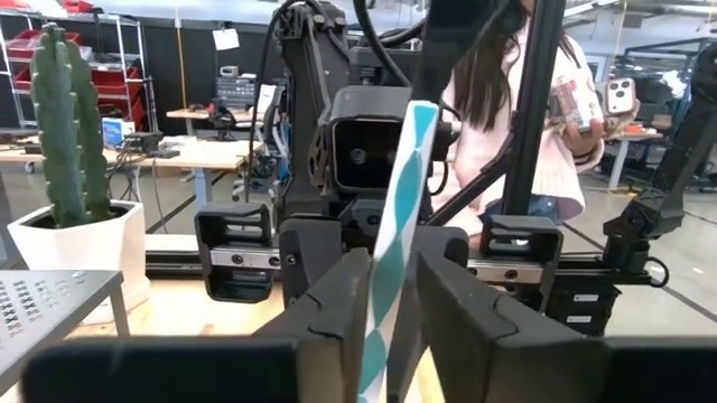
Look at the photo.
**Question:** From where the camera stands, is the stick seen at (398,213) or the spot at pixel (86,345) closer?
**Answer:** the spot at pixel (86,345)

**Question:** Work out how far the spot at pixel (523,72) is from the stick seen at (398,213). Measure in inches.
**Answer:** 20.3 inches

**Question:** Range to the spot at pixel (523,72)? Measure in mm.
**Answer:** 524 millimeters

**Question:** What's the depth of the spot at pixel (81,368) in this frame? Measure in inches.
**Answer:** 1.4 inches

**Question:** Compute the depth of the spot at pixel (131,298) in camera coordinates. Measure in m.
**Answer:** 0.514 meters

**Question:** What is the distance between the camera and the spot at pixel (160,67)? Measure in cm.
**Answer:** 414.7 centimeters

